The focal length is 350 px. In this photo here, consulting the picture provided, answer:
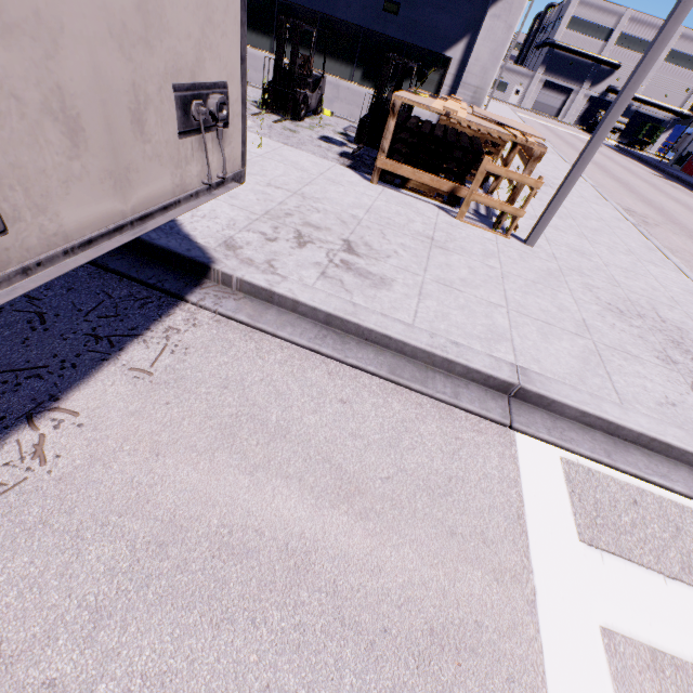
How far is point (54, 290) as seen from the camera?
3.36m

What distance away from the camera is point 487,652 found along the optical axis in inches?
83.7

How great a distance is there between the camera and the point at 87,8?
1289 mm

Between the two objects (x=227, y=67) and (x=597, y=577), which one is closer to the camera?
(x=227, y=67)

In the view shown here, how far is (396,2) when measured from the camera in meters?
10.4

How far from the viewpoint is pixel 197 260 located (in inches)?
151

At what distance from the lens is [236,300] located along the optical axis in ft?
12.6

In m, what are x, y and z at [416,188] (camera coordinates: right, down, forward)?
(1.56, -3.51, 7.72)

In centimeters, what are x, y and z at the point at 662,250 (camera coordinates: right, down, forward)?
(871, -264, 956)

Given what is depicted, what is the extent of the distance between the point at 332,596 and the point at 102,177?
8.48ft

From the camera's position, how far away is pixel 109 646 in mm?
1745

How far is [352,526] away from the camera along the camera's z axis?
2463mm

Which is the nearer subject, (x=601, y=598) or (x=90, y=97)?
(x=90, y=97)

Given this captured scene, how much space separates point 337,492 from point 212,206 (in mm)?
4218

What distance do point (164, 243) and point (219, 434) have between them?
2432 millimetres

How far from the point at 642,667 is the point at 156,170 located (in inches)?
169

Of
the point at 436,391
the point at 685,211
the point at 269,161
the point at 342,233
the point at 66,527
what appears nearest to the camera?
the point at 66,527

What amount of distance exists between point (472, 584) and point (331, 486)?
1.16 meters

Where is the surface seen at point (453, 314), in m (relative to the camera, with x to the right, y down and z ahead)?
(1.35, -0.40, 4.38)

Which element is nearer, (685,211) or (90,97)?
(90,97)

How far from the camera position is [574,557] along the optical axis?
2.72 m

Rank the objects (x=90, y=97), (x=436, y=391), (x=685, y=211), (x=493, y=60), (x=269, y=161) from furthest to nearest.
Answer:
(x=685, y=211), (x=493, y=60), (x=269, y=161), (x=436, y=391), (x=90, y=97)

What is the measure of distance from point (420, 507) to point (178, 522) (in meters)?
1.73
